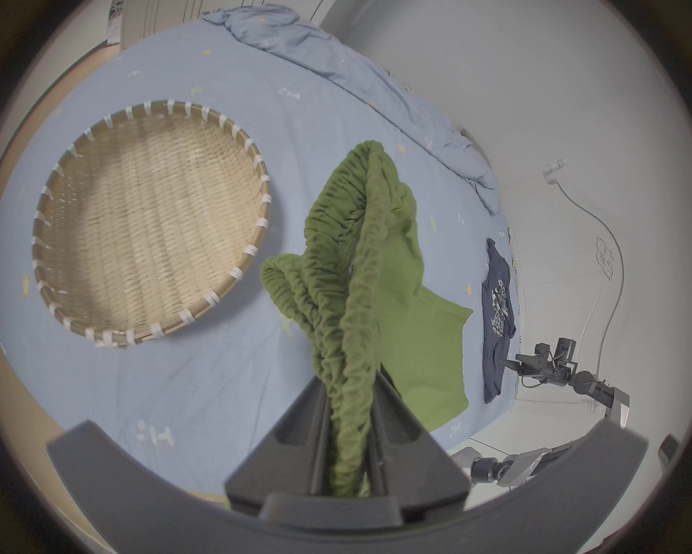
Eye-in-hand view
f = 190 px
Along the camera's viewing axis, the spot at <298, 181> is 275 mm out.
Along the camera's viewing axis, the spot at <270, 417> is 193 mm out.
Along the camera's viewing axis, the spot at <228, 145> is 187 mm out.
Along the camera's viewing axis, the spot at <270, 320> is 221 mm out.
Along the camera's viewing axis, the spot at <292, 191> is 267 mm out.
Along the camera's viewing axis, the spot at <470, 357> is 444 mm out.
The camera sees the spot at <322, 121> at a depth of 329 mm.
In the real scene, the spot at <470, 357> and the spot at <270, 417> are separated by 518 mm, point to point.
